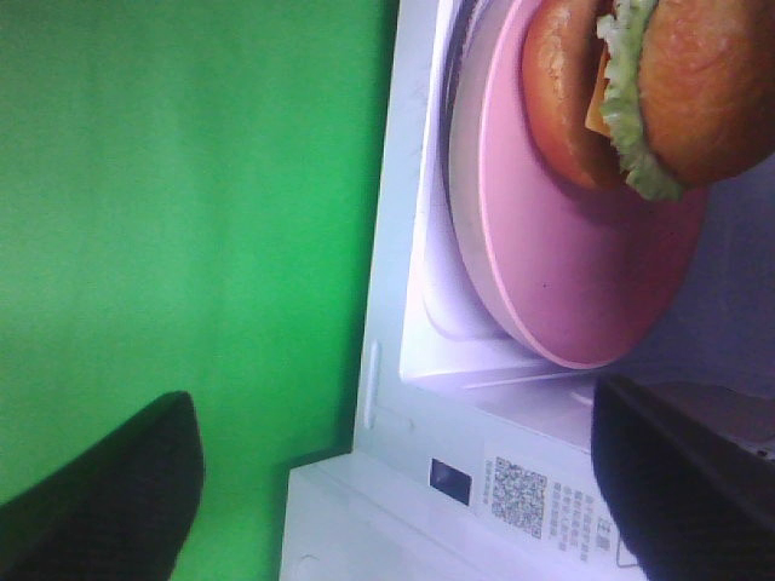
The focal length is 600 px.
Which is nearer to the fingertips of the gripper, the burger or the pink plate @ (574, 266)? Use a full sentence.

Between the burger and the pink plate, my fingertips are closest to the burger.

